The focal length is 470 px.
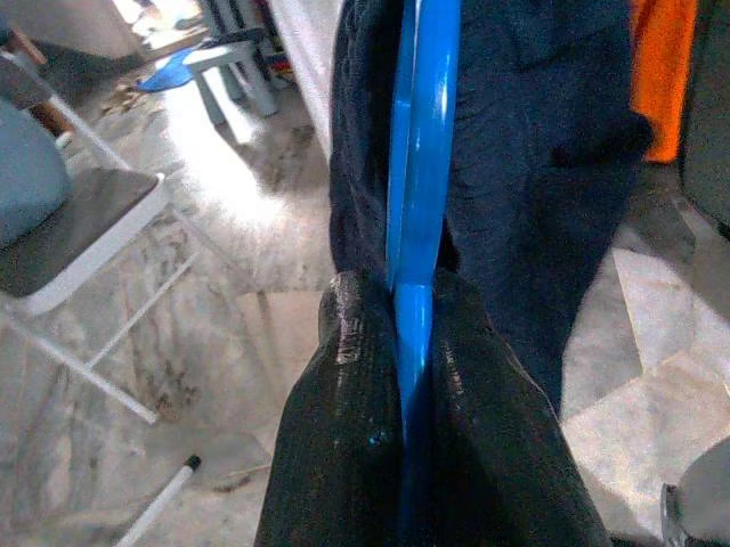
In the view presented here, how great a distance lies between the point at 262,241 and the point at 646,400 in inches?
40.35

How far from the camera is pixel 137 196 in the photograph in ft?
2.985

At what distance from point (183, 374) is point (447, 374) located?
1133mm

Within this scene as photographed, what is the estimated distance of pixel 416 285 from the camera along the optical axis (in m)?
0.077

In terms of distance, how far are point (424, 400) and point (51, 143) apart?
1.151 m

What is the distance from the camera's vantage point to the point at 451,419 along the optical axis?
0.062 meters

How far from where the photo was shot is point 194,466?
0.903 m

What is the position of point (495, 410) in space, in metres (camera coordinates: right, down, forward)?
(0.016, 0.018, 0.061)

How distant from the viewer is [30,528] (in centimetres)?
91.1

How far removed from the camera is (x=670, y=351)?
87.0 cm

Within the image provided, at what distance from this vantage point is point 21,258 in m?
0.877

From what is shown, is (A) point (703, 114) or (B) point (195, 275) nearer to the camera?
(A) point (703, 114)

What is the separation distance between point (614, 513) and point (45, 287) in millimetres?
1013

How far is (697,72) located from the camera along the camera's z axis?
88.5 centimetres

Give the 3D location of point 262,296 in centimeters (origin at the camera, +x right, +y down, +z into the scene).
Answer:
(-28.0, 5.7, 119.9)

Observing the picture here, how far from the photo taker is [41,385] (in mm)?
1155

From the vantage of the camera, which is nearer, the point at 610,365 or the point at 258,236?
the point at 610,365

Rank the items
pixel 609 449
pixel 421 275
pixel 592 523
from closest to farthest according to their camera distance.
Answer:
pixel 592 523, pixel 421 275, pixel 609 449

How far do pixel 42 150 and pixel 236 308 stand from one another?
1.753 feet

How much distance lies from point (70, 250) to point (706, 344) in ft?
3.920

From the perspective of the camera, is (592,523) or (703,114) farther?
(703,114)

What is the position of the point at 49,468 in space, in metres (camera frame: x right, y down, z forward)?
(-0.688, 0.415, 0.985)

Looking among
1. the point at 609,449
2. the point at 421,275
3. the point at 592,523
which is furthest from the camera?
the point at 609,449
